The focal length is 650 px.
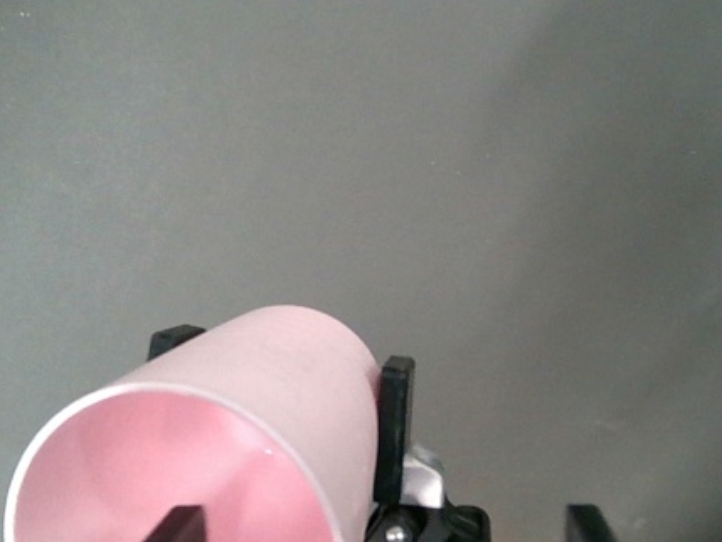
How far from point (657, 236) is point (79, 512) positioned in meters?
0.508

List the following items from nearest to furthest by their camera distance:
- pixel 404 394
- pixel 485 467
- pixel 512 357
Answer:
1. pixel 404 394
2. pixel 512 357
3. pixel 485 467

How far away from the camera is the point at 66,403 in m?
0.620

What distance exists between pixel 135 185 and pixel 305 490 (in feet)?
1.275

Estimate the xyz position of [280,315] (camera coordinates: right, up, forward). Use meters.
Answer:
(-0.024, -0.014, 0.200)

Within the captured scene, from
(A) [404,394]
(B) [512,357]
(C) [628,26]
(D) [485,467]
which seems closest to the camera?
(A) [404,394]

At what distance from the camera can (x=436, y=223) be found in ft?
1.795

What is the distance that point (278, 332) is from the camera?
0.602 ft

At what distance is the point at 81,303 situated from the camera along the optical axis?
1.899ft

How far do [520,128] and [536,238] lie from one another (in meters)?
0.095

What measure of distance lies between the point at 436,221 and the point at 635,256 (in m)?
0.180

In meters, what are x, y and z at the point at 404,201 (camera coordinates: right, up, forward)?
(0.037, 0.057, 0.540)

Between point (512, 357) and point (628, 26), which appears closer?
point (628, 26)

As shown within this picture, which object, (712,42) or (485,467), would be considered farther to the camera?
(485,467)

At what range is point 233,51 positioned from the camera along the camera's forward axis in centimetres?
49.5

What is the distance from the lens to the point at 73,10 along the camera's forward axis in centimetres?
48.5

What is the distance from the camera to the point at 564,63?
493 millimetres

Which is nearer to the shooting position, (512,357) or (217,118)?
(217,118)

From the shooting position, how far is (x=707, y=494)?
66.0 cm

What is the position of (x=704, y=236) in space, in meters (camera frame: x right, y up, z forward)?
(0.300, 0.030, 0.545)

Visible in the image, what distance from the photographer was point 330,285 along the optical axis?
0.571 meters

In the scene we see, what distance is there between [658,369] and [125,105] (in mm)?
519

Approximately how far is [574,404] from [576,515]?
51.4 centimetres
